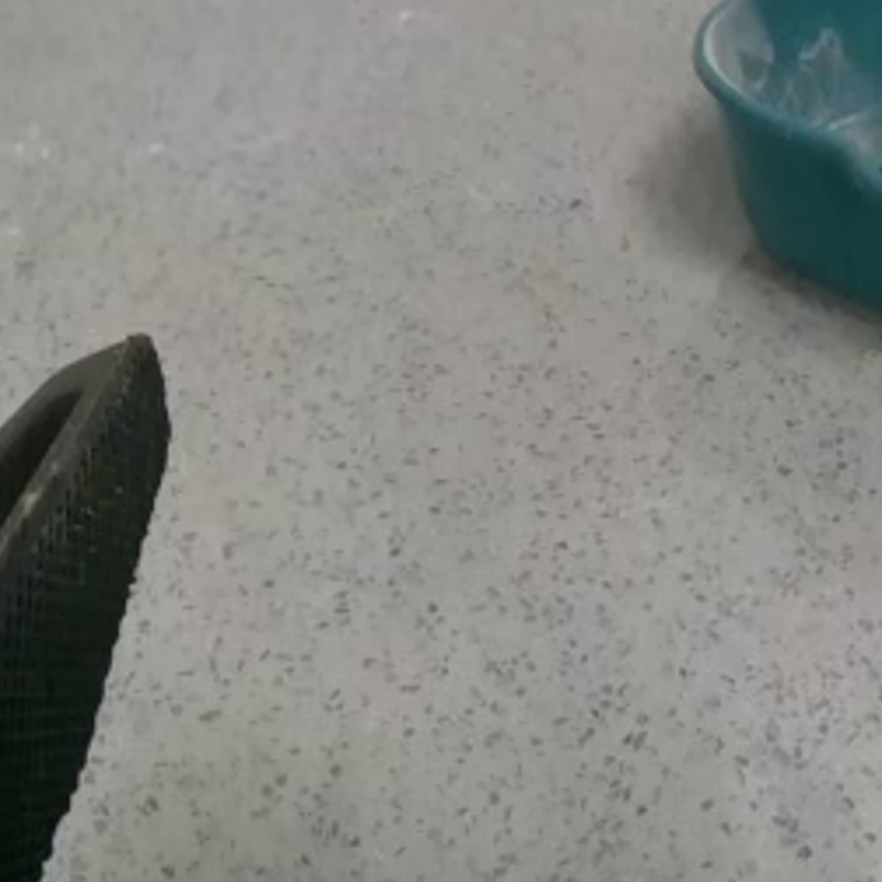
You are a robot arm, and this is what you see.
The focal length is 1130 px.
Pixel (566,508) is 0.0 centimeters above the counter.
